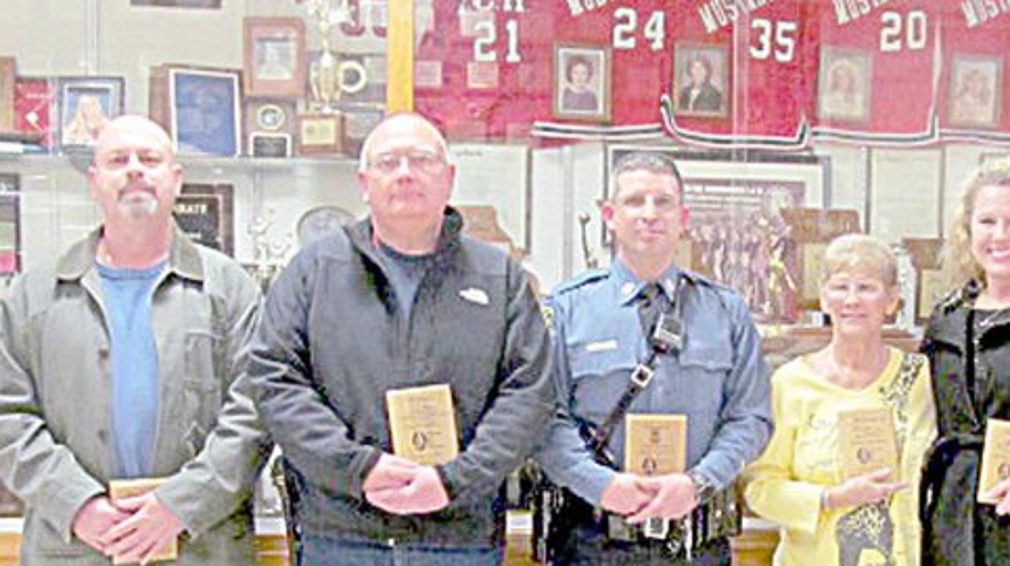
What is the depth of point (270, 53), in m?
3.402
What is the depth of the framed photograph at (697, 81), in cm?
354.5
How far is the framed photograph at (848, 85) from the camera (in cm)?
360.0
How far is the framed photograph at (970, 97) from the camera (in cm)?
356.8
